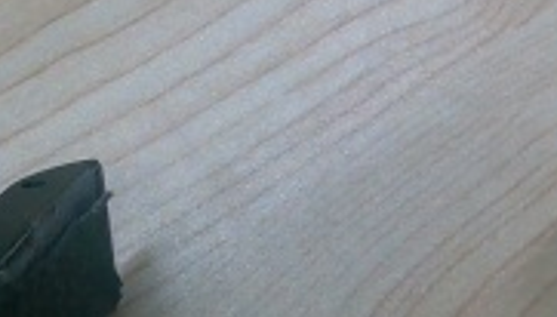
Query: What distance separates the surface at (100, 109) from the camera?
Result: 11.9 centimetres.
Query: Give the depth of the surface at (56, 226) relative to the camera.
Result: 7.6 centimetres or so.
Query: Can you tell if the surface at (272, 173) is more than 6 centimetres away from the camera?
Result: yep
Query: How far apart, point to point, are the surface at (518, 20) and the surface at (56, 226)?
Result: Roughly 9.2 centimetres in a straight line.
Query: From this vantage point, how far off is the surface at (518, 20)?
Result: It's 12.5 centimetres away.
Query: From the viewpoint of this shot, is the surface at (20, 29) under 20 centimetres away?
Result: yep
